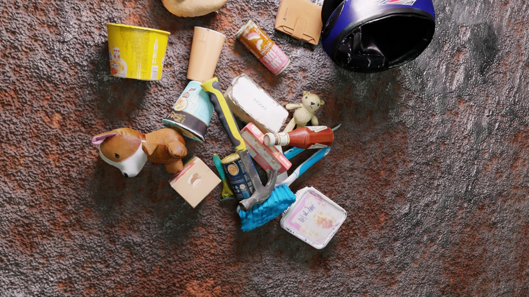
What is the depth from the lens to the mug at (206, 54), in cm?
91.9
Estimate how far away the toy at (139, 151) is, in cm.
86.0
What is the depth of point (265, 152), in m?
0.963
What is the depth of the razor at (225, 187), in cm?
98.6
